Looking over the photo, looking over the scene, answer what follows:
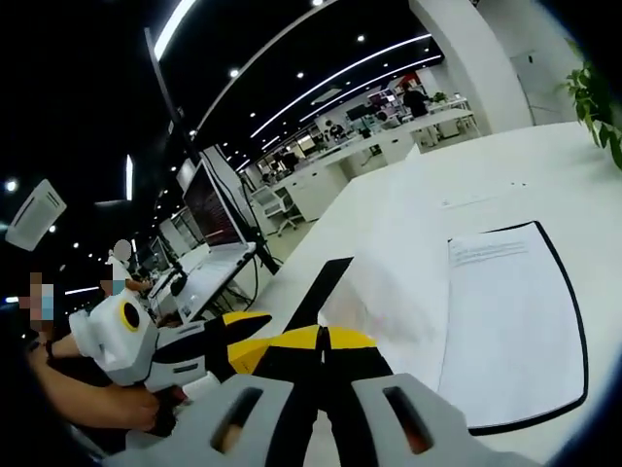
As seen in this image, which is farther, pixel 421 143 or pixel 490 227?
pixel 421 143

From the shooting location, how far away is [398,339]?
0.745 feet

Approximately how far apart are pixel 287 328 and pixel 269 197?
3.08 meters

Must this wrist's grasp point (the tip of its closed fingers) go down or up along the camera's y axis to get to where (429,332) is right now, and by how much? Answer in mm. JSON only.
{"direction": "down", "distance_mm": 53}

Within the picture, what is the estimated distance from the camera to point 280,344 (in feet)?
0.27

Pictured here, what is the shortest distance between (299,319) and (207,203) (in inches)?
14.82

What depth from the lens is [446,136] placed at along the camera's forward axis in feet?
11.39

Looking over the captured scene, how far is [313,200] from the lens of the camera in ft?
9.11

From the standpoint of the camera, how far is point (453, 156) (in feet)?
2.12

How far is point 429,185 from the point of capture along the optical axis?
0.55 m

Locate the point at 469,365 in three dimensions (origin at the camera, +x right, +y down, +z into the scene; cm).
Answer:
(15.7, 13.1, 13.8)

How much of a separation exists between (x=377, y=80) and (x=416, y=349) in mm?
7146

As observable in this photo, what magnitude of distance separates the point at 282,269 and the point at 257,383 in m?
0.56

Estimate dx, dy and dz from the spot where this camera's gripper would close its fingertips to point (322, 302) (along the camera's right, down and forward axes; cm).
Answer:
(0.3, 6.1, 26.1)

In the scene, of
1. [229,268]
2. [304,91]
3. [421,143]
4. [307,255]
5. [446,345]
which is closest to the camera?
[446,345]

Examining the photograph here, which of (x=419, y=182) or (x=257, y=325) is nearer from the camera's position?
(x=257, y=325)

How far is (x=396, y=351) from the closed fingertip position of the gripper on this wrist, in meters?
0.15

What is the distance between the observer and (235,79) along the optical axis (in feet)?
7.12

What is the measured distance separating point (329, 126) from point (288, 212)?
139.47 inches

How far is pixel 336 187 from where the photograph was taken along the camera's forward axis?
2648 mm

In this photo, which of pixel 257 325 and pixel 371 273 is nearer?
pixel 257 325

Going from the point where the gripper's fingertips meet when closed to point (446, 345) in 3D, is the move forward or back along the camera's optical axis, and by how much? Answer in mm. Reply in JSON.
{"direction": "forward", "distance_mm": 51}

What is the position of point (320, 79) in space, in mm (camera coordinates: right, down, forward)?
(36, -3900, 3929)

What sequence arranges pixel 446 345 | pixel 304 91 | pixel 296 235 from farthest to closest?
pixel 304 91, pixel 296 235, pixel 446 345

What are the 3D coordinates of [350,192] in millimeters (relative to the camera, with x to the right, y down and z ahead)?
(144, -211, 912)

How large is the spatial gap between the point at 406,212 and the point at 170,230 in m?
5.66

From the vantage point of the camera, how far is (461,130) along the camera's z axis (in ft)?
10.63
